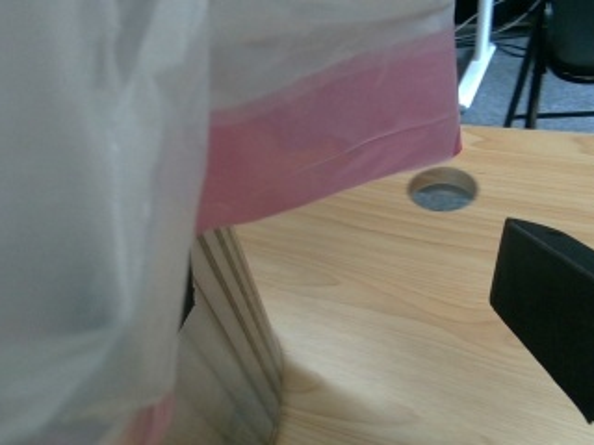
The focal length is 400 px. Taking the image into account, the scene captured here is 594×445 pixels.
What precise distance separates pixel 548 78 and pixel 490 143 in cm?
136.7

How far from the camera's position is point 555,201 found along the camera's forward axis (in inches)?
10.45

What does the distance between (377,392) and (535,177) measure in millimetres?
194

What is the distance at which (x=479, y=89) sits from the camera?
1.486 meters

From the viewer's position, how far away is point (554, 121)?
1.224 m

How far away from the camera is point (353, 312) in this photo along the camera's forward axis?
0.790 feet

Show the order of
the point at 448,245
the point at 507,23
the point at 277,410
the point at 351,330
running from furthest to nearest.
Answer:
the point at 507,23 > the point at 448,245 > the point at 351,330 > the point at 277,410

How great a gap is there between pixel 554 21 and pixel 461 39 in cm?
104.6

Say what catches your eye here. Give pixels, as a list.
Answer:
- liner (49, 186)

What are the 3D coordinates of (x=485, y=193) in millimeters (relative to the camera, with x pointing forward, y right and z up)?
(285, 135, 21)

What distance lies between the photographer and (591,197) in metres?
0.261

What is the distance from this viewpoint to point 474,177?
299mm

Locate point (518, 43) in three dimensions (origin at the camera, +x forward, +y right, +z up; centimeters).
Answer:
(165.4, 92.4, 74.6)

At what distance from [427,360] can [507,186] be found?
0.148 metres

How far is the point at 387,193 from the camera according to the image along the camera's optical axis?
1.012 feet

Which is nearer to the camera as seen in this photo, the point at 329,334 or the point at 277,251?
the point at 329,334

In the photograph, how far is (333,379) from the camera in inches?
8.47

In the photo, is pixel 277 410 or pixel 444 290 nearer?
pixel 277 410
